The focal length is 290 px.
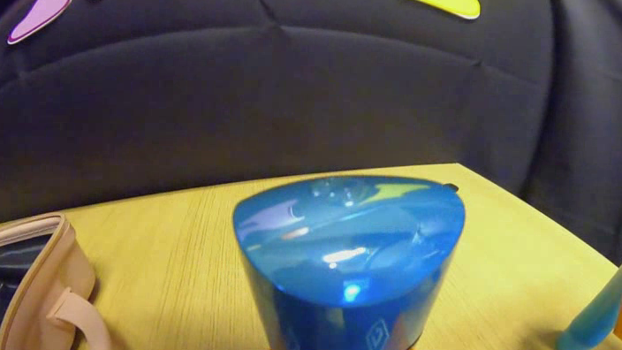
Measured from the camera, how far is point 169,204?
0.350 meters

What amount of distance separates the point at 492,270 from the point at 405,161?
0.267 meters

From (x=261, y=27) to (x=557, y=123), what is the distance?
0.544 m

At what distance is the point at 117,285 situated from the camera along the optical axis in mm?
203

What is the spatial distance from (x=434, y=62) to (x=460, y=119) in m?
0.122

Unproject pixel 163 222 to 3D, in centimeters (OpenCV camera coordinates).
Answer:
(-18.0, 5.6, 30.9)

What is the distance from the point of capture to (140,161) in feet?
1.113

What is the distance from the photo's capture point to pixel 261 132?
36.1cm

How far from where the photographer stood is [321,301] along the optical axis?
0.045 meters

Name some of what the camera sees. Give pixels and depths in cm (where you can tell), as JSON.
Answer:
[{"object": "tube", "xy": [617, 290]}, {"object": "wooden table", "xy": [184, 294], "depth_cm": 19.7}, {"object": "pink suitcase", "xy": [34, 321]}, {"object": "blue-capped bottle", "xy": [343, 294], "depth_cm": 4.5}]

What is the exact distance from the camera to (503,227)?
10.40 inches

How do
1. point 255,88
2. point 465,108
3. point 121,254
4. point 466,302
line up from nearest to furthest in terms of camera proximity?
point 466,302
point 121,254
point 255,88
point 465,108

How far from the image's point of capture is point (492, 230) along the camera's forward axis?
0.858 ft

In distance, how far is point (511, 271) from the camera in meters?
0.192

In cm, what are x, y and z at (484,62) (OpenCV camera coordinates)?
(26.3, -22.1, 36.4)

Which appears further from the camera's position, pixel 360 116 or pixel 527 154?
pixel 527 154

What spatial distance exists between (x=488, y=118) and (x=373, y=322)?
494 mm
